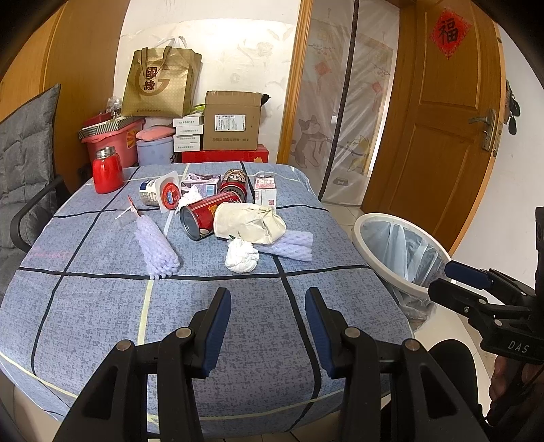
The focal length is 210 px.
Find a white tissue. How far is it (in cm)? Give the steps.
Position in the image: (242, 258)
Opposite edges: (238, 273), (246, 241)
Size in pixels = √((246 - 238)² + (273 - 241)²) = 33 px
Actual size ≈ 3.8 cm
Depth = focal length × actual size / size in pixels = 210 × 3.8 / 33 = 24.2 cm
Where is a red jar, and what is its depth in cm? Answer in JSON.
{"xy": [106, 165], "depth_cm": 34.7}
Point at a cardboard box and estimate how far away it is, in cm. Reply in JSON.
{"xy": [233, 114], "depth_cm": 75.7}
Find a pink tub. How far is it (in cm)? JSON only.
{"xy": [123, 138], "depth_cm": 64.3}
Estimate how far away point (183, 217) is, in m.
0.283
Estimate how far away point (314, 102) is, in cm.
113.3
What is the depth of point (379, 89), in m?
1.076
